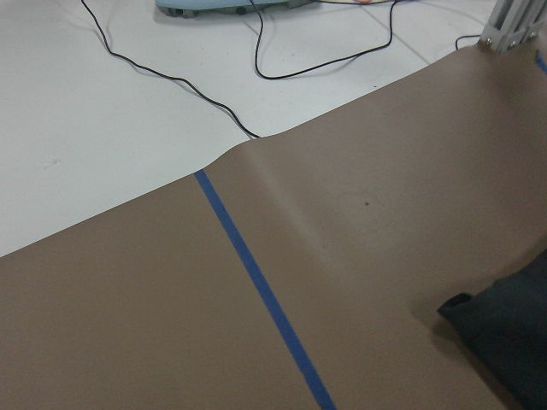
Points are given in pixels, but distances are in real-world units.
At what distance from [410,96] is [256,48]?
317mm

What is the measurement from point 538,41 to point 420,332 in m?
0.395

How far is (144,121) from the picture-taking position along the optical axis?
578 mm

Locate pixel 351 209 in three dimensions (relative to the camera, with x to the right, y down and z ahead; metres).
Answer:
(0.071, 0.002, 0.364)

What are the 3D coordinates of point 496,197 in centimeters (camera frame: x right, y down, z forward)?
(20.4, -0.9, 36.5)

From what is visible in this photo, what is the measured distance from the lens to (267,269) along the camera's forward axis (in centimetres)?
33.7

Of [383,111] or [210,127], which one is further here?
[210,127]

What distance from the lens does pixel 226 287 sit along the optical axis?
33.0 cm

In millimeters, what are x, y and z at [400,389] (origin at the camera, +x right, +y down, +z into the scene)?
(91, 131, 285)

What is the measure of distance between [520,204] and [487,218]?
0.036 metres

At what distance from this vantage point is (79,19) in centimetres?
71.8

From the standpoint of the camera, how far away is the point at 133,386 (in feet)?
0.961

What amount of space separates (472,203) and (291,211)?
16.5 cm

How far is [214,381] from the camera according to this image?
29.3cm

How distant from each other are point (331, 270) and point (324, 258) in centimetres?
1.2

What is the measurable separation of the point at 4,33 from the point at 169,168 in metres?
0.462

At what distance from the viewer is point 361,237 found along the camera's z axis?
349 mm

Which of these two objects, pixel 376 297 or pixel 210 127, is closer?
pixel 376 297

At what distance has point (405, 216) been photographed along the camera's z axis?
358 millimetres

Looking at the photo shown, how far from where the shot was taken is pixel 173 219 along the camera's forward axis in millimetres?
366

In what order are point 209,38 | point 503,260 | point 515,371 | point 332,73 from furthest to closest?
point 209,38 → point 332,73 → point 503,260 → point 515,371

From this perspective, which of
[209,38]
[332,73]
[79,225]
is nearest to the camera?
[79,225]

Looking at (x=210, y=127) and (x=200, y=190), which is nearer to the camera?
(x=200, y=190)
